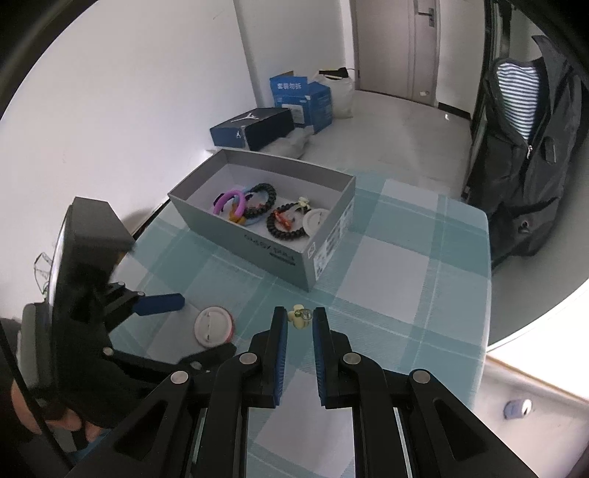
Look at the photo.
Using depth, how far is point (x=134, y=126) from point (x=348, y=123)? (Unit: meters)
1.26 m
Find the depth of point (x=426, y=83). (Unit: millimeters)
1431 mm
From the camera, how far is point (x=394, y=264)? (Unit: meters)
0.21 m
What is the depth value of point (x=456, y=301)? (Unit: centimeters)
17 cm
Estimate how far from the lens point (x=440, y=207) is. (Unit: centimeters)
24 cm
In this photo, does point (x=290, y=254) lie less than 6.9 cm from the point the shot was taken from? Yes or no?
no
